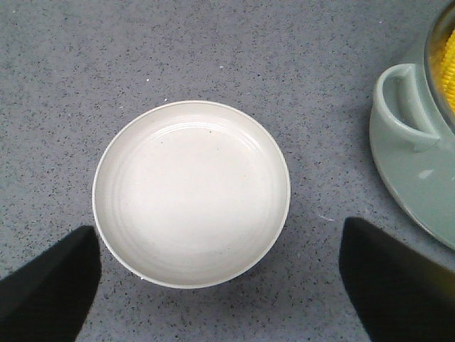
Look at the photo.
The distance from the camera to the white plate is 0.370 m.
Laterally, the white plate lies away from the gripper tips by 0.023 m to the left.
